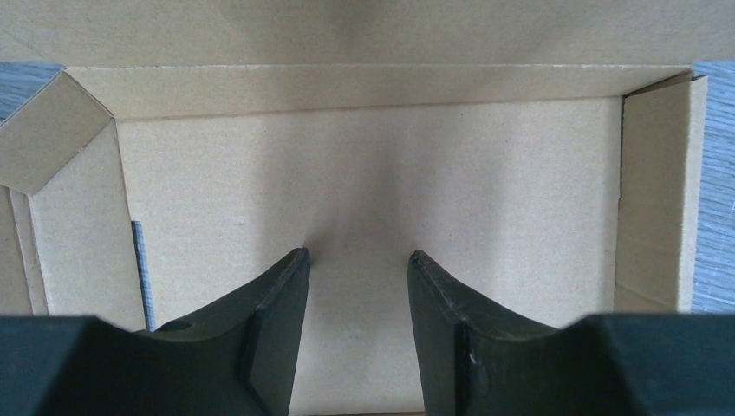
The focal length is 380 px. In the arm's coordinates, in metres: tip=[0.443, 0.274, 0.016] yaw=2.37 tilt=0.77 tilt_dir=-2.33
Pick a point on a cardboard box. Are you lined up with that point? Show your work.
Cardboard box: at (366, 130)
Going straight down, the gripper lands at: (355, 257)
Gap right in the picture ≈ 0.005 m
Gap up in the picture ≈ 0.049 m
Picture right, in the arm's axes = (cos(yaw), sin(yaw)) = (cos(2.37), sin(2.37)) = (-0.717, 0.697)
Picture up, in the arm's axes = (-sin(yaw), cos(yaw)) = (-0.697, -0.717)
Move = gap right × picture right + gap up × picture up = 0.005 × (-0.717, 0.697) + 0.049 × (-0.697, -0.717) = (-0.038, -0.032) m
Goal = tip + move = (0.443, 0.274) + (-0.038, -0.032) = (0.405, 0.242) m
Length of the move = √((-0.038)² + (-0.032)²) = 0.050 m
Lined up (within 0.02 m)? 0.050 ≥ 0.02, so no
